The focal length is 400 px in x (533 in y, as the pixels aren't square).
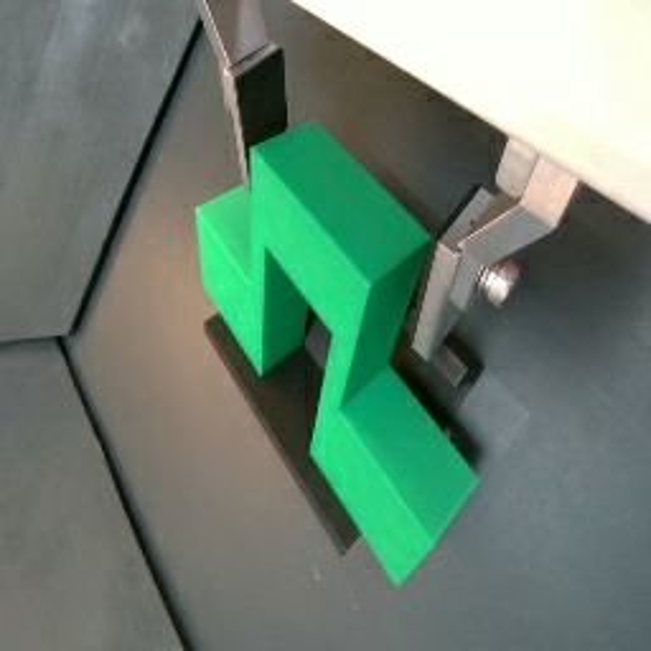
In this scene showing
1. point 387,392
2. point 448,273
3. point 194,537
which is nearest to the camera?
point 448,273

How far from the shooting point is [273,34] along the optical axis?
258mm

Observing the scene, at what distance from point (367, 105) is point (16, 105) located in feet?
0.86

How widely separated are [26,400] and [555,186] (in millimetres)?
393

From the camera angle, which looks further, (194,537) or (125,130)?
(125,130)

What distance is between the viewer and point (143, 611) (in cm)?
27.0

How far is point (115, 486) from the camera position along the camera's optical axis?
31.2 cm

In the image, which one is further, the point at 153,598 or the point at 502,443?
the point at 153,598

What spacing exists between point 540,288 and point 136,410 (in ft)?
0.93

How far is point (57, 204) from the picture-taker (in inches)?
12.33

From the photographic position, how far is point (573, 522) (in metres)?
0.17

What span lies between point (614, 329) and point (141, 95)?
0.32 m

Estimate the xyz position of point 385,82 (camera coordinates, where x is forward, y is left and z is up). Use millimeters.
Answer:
(217, -37, 100)

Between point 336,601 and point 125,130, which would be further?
point 125,130

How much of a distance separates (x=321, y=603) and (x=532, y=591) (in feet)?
0.36

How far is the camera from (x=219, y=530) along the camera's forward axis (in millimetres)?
261

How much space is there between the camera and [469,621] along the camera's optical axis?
18.4 cm

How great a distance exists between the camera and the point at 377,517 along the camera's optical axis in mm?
162

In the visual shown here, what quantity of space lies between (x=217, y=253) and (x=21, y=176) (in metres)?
0.22

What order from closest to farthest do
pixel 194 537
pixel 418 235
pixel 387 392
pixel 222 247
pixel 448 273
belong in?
1. pixel 448 273
2. pixel 418 235
3. pixel 387 392
4. pixel 222 247
5. pixel 194 537

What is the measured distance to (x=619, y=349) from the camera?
0.527ft

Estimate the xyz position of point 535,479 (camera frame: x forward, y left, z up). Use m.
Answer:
(0.173, -0.095, -0.051)

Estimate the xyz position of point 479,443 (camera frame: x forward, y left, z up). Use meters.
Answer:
(0.185, -0.075, -0.042)
